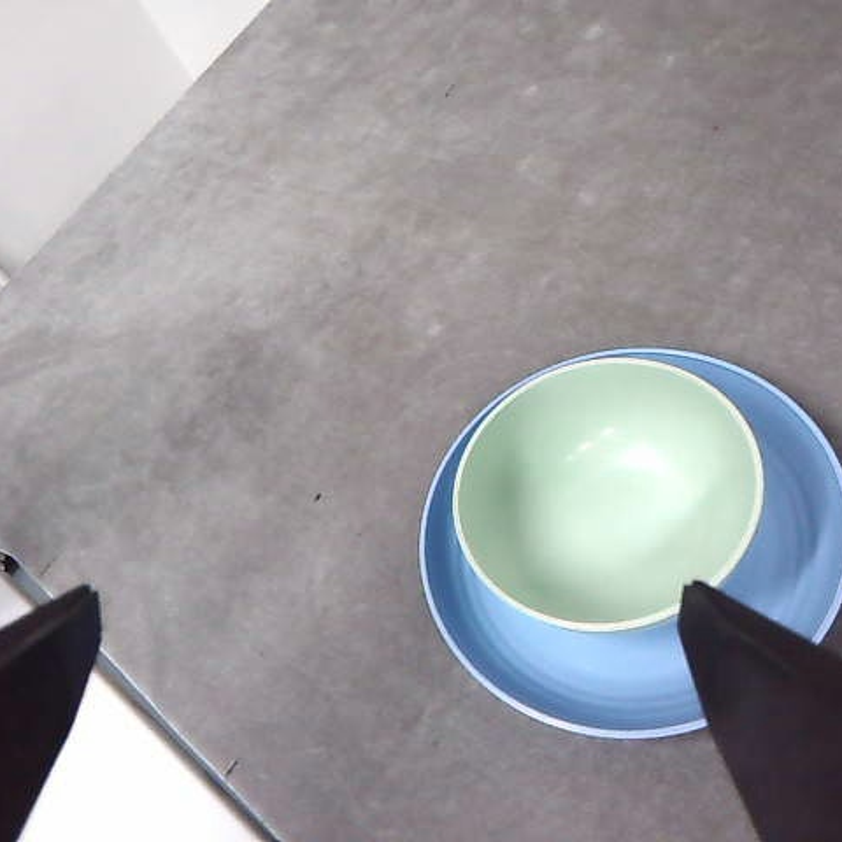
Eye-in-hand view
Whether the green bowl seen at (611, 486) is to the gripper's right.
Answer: Yes.
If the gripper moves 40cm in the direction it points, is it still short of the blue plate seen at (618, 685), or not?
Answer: No.
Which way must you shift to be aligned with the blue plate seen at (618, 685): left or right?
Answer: Right.
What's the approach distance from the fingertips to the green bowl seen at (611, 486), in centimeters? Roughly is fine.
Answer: Roughly 27cm.
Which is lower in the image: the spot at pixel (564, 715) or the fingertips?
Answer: The spot at pixel (564, 715).
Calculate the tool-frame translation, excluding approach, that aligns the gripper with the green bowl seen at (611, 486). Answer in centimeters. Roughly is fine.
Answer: 12cm right, then 11cm down.
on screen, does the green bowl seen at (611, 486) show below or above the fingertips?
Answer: Above.
